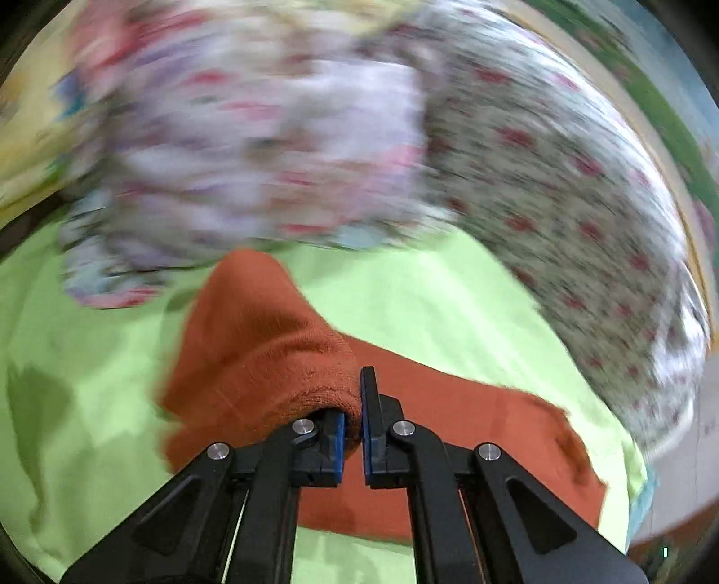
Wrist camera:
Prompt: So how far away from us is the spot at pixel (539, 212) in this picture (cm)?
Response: approx. 35.3 cm

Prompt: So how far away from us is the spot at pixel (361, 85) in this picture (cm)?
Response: approx. 21.9 cm

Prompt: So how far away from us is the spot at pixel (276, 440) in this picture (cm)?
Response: approx. 6.7 cm

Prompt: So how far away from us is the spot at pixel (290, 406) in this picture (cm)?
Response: approx. 8.5 cm

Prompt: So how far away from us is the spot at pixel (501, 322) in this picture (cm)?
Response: approx. 39.3 cm

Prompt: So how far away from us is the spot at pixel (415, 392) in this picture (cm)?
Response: approx. 26.9 cm

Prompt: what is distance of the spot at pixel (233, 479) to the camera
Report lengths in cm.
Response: approx. 5.6 cm

